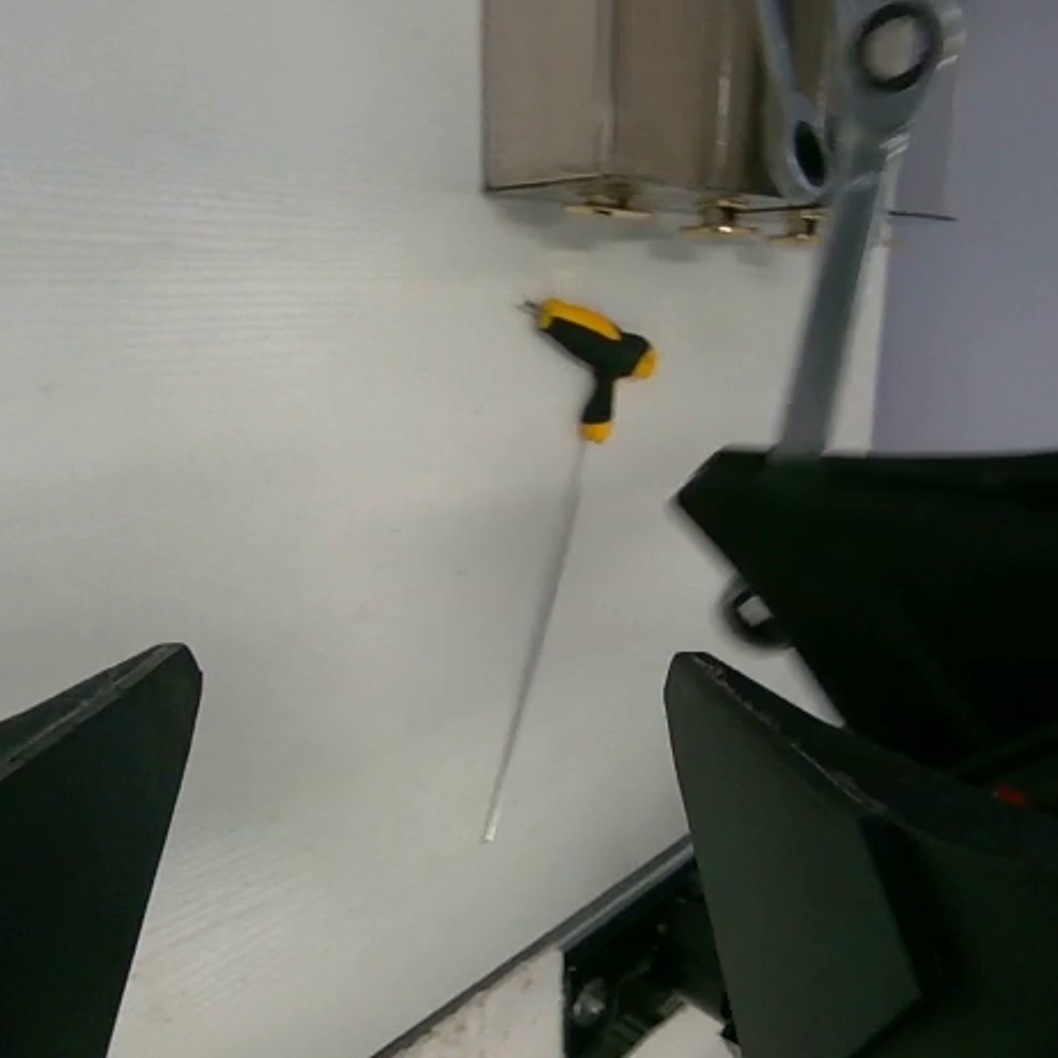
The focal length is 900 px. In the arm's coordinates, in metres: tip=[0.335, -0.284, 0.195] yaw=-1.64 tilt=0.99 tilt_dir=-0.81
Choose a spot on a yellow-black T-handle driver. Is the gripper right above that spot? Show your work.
Yellow-black T-handle driver: pixel (616, 354)
Spot straight below the gripper: (41, 534)
Error right in the image ≈ 0.251 m
Error up in the image ≈ 0.053 m
Image right, in the arm's axes = (cos(yaw), sin(yaw)) = (cos(-1.64), sin(-1.64)) = (-0.069, -0.998)
Image up, in the arm's axes = (-sin(yaw), cos(yaw)) = (0.998, -0.069)
Move = error right · image right + error up · image up = 0.251 · (-0.069, -0.998) + 0.053 · (0.998, -0.069) = (0.036, -0.254) m
Target = tip + move = (0.335, -0.284) + (0.036, -0.254) = (0.371, -0.538) m
Distance to move = √(0.036² + (-0.254)²) = 0.257 m
Lined up (within 0.02 m)? 0.257 ≥ 0.02, so no
